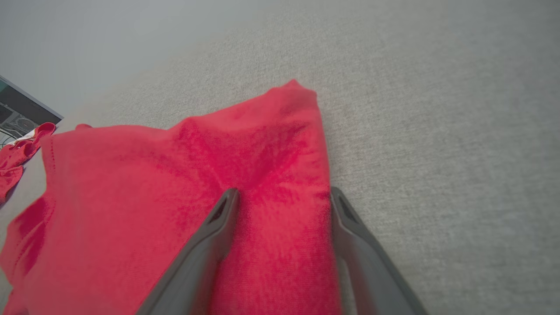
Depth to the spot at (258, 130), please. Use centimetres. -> 10.4 centimetres
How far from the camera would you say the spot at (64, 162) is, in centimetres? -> 13.7 centimetres
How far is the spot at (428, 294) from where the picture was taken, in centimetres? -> 6.8 centimetres
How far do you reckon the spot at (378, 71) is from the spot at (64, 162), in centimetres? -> 20.3 centimetres
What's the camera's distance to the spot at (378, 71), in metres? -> 0.120 metres
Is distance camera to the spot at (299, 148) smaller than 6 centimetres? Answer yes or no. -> No
